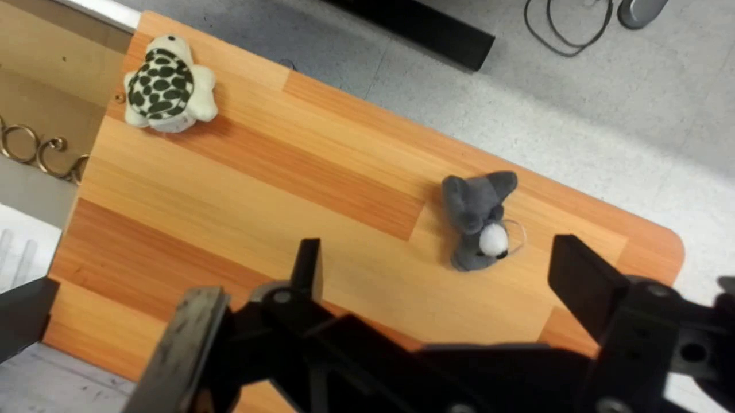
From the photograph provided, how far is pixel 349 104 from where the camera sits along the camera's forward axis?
28.4 cm

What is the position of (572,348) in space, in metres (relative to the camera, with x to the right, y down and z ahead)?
(0.139, 0.096, 0.288)

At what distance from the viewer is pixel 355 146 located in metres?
0.286

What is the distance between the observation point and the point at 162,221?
11.67 inches

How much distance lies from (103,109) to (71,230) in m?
0.145

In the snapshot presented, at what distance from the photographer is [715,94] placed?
33.42 inches

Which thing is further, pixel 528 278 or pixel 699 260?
pixel 699 260

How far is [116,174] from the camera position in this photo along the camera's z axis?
295 millimetres

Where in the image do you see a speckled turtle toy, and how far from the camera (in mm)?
[164, 86], 257 mm

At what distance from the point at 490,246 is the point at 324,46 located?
727mm

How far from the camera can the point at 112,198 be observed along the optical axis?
29.7cm

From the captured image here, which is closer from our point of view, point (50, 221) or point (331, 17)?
point (50, 221)

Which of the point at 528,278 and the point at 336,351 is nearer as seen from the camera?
the point at 336,351

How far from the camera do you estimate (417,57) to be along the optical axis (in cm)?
86.6

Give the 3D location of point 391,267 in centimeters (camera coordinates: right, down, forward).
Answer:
(1.6, 4.1, 29.2)

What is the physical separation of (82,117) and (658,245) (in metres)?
0.485

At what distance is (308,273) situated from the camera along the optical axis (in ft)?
0.418

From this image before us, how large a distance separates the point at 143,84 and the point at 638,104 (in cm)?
92.0
